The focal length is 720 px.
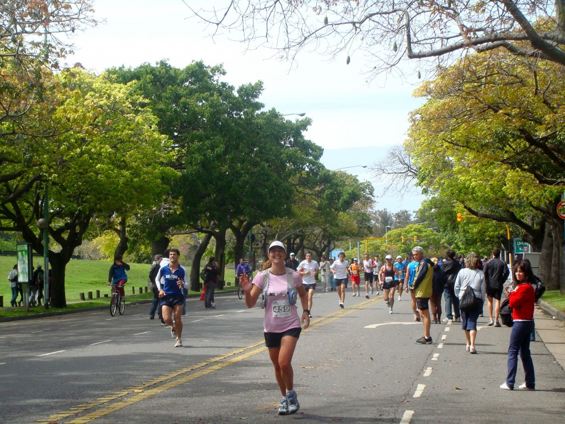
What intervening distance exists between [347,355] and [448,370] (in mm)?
1933

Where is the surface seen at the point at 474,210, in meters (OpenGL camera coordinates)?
(8.99, 0.06, -33.88)

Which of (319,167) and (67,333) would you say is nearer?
(67,333)

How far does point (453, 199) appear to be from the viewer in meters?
34.5

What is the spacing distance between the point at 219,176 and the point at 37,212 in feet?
34.7

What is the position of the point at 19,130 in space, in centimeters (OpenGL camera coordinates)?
(-701, 216, -1920)

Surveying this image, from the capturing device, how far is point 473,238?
208 feet

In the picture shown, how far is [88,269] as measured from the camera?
231 ft

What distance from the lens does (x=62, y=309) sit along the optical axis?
27.3 metres

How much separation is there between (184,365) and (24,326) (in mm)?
11445

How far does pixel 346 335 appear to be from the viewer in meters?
14.6

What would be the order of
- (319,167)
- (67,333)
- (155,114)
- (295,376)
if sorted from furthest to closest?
1. (319,167)
2. (155,114)
3. (67,333)
4. (295,376)

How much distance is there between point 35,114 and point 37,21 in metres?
3.80

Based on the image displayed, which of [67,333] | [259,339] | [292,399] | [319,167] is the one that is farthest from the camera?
[319,167]

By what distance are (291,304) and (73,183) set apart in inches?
748

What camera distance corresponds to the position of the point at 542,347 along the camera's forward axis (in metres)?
12.8

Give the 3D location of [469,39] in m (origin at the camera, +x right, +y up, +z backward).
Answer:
(2.77, 2.55, -10.70)

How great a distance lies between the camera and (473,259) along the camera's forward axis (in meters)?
12.5

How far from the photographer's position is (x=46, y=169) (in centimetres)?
2327

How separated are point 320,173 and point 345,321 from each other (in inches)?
1160

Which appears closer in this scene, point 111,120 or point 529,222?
point 111,120

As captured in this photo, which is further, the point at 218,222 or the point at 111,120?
the point at 218,222

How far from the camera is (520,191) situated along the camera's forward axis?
951 inches
